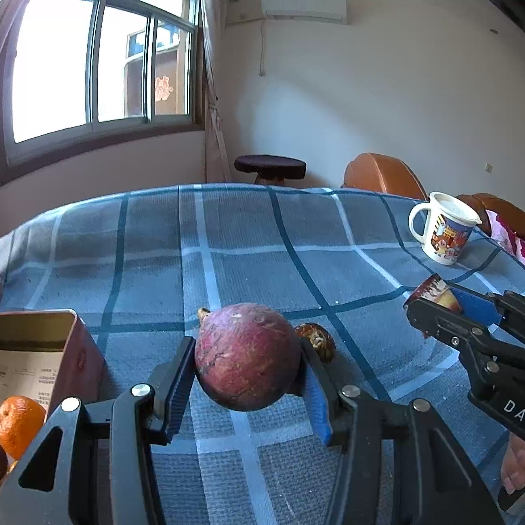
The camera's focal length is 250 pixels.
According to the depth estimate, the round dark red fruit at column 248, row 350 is 3.4 inches from the camera.
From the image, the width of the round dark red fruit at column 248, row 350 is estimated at 1.7 inches.
